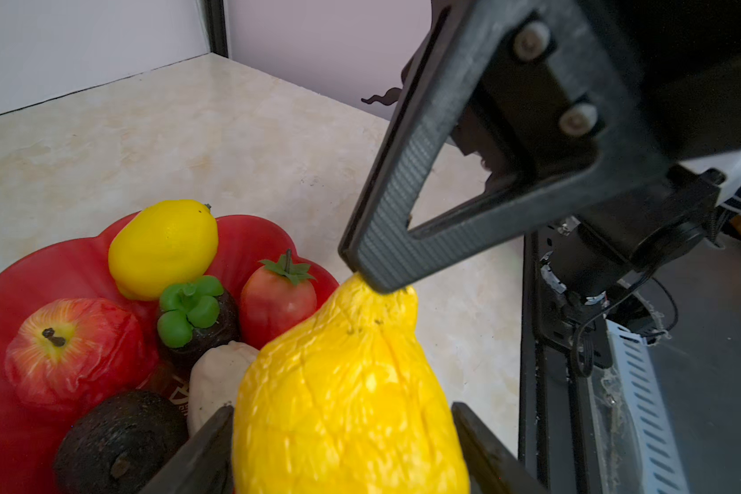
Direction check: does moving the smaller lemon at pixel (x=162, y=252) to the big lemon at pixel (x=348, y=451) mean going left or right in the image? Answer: right
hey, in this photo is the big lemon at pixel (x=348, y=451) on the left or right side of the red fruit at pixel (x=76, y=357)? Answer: right
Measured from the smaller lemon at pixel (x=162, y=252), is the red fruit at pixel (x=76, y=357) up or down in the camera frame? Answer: down
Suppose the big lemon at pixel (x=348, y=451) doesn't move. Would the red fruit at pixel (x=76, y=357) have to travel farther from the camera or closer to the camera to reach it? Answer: closer
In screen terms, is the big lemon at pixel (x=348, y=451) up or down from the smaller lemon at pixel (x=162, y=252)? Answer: down
